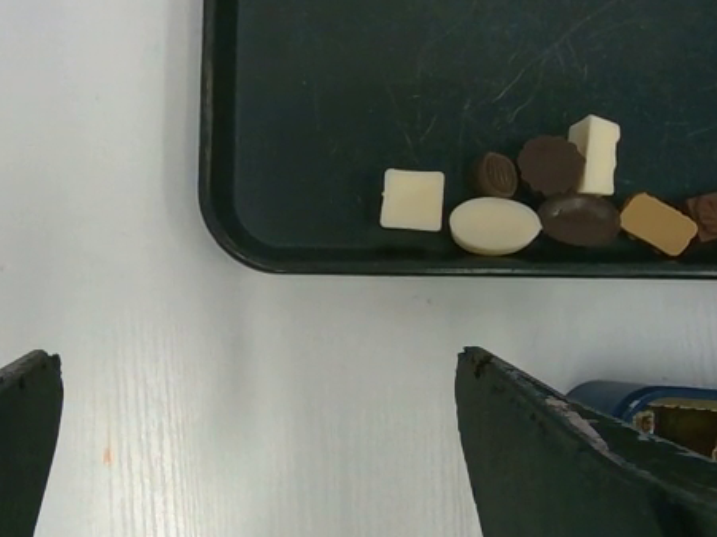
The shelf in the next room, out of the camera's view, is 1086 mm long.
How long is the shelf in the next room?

The shelf in the next room is 1086 mm long.

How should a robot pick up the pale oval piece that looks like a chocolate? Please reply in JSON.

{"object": "pale oval piece", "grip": "close gently on its narrower sides", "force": "light", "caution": "avoid squeezing hard or bumping the neighbouring pieces"}

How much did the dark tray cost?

I can't tell the tray's price from a photo.

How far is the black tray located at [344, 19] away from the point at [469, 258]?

0.133 m.

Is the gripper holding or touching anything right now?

No, it appears empty.

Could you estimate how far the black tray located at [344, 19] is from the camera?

0.344 m.

